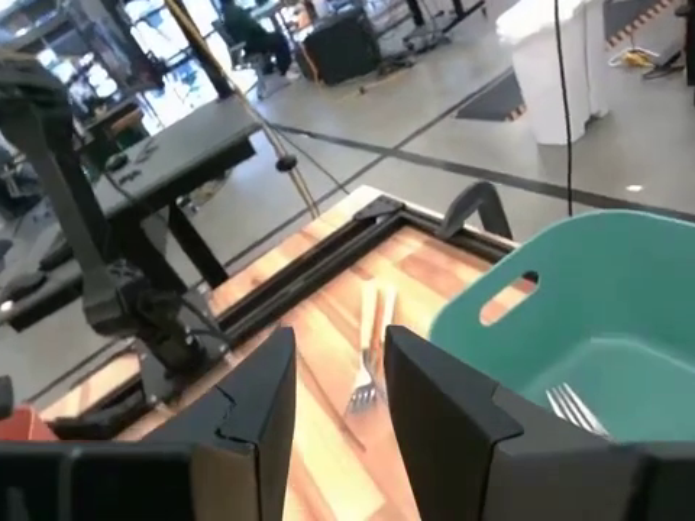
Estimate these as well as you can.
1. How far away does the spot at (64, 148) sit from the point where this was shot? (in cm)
50.0 cm
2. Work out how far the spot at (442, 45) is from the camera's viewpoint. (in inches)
170.1 in
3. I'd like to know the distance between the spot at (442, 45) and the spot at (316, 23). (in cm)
119.1 cm
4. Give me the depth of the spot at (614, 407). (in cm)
37.0 cm
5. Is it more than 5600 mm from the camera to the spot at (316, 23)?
No
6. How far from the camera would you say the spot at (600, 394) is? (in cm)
38.2 cm
